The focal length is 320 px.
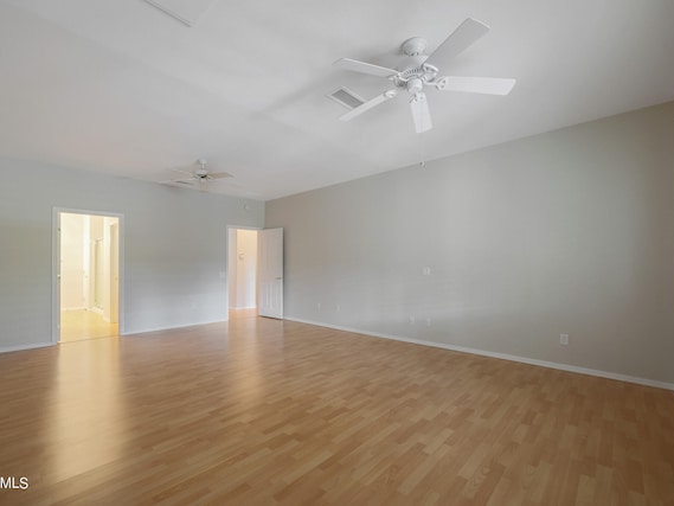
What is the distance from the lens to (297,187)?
672 cm

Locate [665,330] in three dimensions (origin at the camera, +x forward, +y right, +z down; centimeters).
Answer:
(347, 337, 79)

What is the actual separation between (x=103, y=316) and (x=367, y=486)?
759 cm

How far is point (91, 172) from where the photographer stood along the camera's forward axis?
17.2 feet

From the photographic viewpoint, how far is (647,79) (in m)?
3.03

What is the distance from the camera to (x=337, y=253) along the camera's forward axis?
6495mm

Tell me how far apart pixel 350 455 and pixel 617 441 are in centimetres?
198

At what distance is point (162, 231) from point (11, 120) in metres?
3.01

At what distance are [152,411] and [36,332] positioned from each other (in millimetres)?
3604

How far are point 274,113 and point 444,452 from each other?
3379mm

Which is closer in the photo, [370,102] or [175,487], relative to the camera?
[175,487]

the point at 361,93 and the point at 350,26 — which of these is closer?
the point at 350,26

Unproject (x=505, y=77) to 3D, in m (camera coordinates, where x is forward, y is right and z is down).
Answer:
(2.89, 1.47, -1.54)

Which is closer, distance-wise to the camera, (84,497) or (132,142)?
(84,497)

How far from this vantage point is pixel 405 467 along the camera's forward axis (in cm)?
204

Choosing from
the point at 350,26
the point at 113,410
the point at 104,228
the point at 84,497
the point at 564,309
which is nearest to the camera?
the point at 84,497

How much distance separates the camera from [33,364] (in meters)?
3.87

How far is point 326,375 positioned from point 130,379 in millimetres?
2156

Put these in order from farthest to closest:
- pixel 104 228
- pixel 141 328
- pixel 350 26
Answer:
pixel 104 228, pixel 141 328, pixel 350 26

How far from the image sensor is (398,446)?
7.46ft

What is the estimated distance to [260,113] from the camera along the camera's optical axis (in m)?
3.37

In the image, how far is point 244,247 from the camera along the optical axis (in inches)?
367

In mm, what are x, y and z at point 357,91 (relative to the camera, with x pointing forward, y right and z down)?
(2988, 180, -1497)
